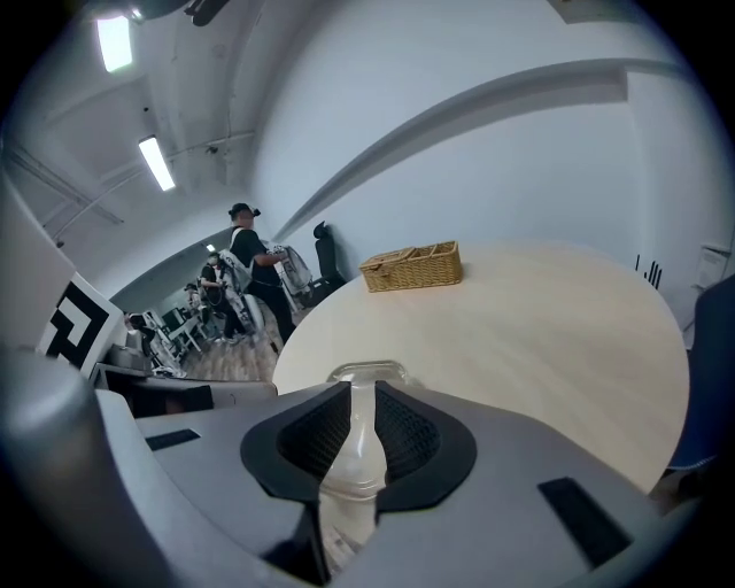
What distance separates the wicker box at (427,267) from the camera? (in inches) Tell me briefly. The range from the camera to the wicker box at (427,267) is 17.7 in.
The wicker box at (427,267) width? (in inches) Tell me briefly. The true width of the wicker box at (427,267) is 4.6 in.
